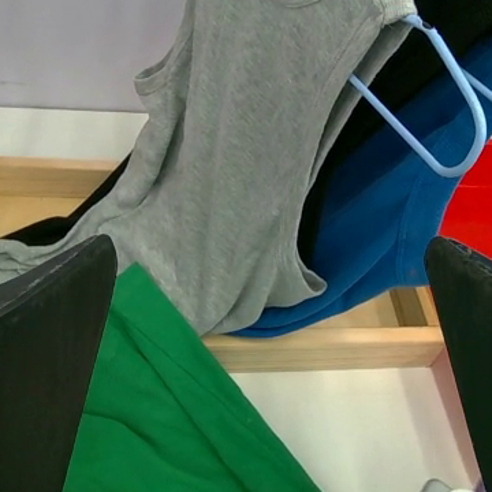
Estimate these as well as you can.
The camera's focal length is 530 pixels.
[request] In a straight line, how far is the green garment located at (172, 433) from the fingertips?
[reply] 0.352 m
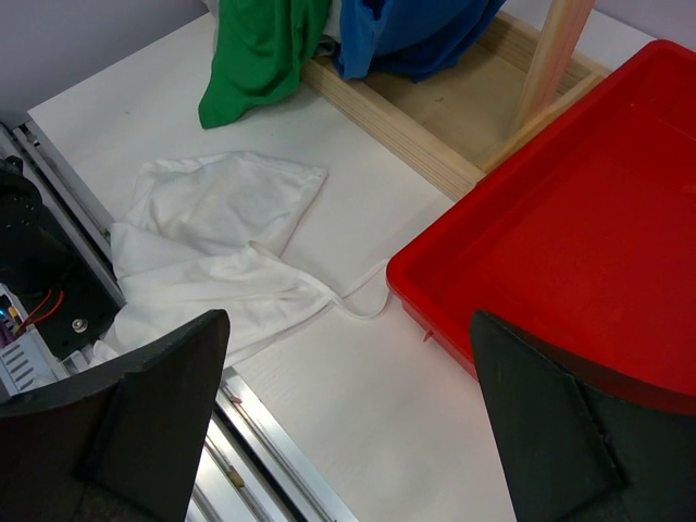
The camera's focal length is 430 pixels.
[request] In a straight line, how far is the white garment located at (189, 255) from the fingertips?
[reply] 0.327 m
